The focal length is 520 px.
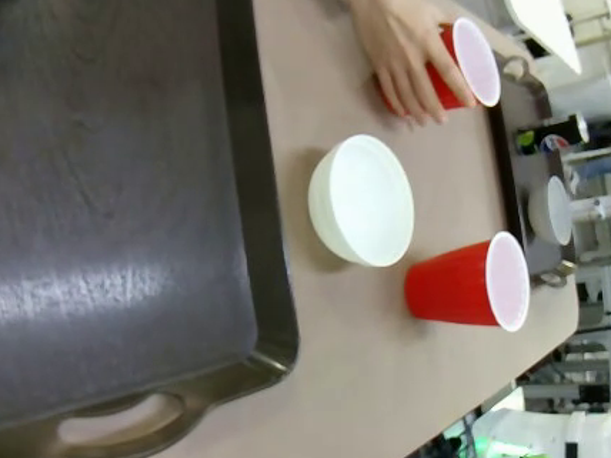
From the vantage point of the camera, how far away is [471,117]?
27.66 inches

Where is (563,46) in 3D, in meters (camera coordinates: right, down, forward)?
(0.704, -0.530, 1.268)

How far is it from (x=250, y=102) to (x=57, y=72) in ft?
0.48

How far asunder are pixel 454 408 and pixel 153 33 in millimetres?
506

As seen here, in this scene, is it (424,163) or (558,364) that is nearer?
(424,163)

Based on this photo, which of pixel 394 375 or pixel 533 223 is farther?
pixel 533 223

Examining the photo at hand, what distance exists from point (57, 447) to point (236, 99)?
27.5cm

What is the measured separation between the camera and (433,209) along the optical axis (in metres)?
0.59

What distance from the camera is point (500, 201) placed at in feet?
2.40

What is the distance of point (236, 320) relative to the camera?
375 mm

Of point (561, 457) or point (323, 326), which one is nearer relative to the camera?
point (323, 326)

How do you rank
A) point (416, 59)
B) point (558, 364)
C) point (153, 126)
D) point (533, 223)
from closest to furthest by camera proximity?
point (153, 126), point (416, 59), point (533, 223), point (558, 364)

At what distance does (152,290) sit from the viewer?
33.1cm

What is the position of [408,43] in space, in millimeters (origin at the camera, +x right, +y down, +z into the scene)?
(97, -182, 477)

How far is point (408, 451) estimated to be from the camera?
497mm

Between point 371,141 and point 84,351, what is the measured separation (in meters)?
0.28

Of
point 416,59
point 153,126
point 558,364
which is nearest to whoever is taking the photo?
point 153,126

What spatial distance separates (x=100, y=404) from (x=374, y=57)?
0.41m

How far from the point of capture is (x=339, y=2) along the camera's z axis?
20.55 inches

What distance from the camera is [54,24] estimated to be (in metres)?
0.30

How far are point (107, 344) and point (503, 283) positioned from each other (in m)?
0.35

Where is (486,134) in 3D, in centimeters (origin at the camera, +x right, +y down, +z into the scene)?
(26.5, -14.5, 73.2)

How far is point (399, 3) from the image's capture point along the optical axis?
46.5 cm
